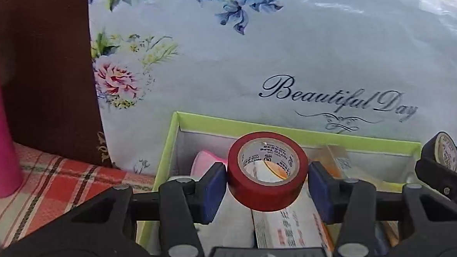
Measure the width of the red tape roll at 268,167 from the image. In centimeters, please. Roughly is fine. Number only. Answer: 4
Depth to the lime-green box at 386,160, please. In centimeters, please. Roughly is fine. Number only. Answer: 31
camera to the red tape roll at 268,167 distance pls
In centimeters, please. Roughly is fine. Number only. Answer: 14
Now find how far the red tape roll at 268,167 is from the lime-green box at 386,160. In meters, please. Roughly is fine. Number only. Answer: 0.23
